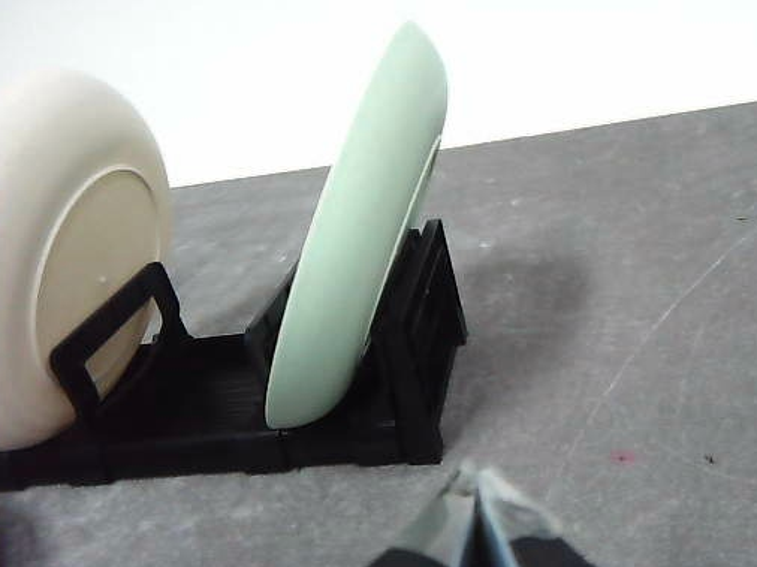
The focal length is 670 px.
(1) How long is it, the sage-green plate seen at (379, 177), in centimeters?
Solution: 17.2 centimeters
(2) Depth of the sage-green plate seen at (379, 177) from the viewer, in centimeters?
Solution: 24.0 centimeters
